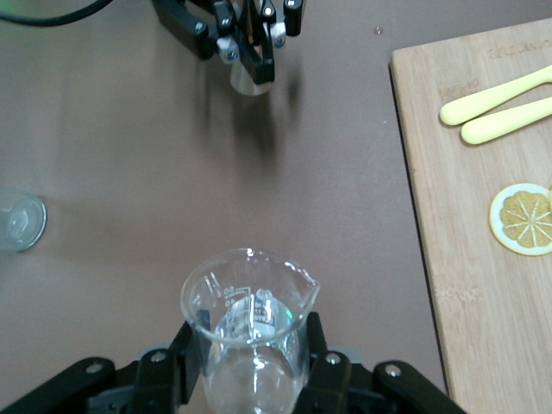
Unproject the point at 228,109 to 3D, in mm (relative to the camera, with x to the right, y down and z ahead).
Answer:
(-55, -111, 373)

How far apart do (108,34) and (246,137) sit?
0.837 feet

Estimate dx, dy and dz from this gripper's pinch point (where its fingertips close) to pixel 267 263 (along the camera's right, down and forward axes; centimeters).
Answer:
(0.5, -2.9, 2.6)

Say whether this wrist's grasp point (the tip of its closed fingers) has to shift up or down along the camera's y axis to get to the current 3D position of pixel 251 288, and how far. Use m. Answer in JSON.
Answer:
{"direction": "up", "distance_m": 0.020}

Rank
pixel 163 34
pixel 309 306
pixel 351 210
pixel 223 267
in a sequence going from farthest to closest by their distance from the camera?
pixel 163 34, pixel 351 210, pixel 223 267, pixel 309 306

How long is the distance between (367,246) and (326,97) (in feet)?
0.53

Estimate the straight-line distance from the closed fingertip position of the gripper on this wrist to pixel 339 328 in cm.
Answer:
15.9

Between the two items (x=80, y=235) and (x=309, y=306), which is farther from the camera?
(x=80, y=235)

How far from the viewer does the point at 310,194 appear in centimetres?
33.2

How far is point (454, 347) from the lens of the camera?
0.26 m

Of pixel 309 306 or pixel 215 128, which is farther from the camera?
pixel 215 128

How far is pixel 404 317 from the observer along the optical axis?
290 mm

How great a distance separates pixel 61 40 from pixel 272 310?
1.656 feet

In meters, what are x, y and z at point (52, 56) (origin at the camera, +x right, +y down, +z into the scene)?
(-0.307, -0.207, 0.449)

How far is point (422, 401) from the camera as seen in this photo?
0.306ft

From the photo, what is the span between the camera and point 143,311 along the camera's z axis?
13.47 inches

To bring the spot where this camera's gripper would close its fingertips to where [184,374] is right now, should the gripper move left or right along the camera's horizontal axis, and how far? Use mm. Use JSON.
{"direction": "left", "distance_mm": 24}

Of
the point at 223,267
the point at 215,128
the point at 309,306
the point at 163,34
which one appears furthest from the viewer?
the point at 163,34

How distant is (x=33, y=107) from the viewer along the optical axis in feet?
1.43

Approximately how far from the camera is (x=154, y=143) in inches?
15.10

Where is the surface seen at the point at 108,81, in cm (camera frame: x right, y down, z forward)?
(-21.5, -16.1, 41.9)

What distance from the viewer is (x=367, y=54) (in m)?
0.35

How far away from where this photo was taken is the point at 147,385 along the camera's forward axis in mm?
99

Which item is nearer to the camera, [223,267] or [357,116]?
[223,267]

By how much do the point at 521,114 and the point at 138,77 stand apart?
409mm

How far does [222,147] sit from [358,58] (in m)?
0.17

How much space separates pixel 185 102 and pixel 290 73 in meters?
0.12
